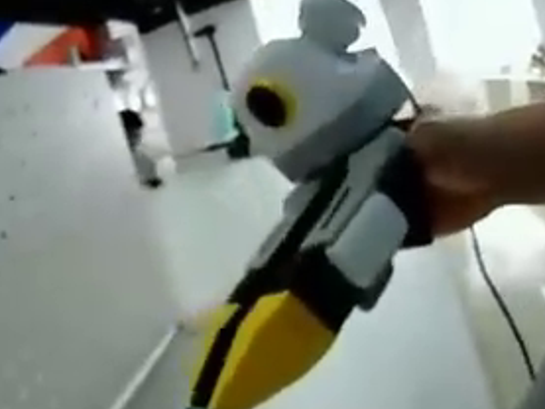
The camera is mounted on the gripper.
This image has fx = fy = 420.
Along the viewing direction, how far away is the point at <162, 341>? Roughly 0.51 metres.
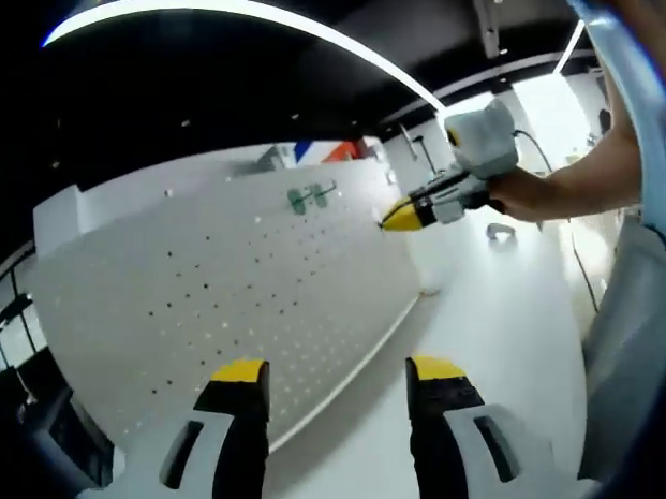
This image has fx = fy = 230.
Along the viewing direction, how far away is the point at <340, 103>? Roughly 3.19 metres.
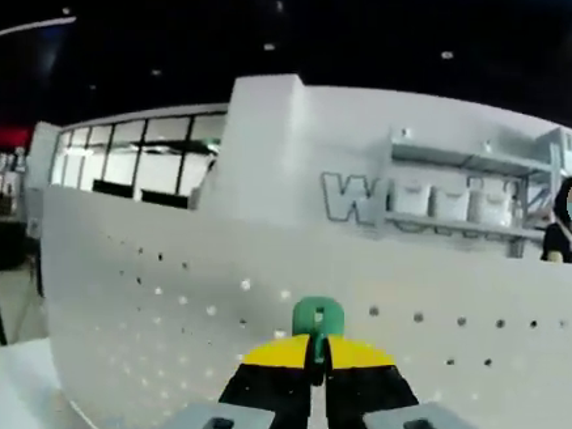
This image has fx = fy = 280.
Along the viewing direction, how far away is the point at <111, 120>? Roughly 4.13 metres.
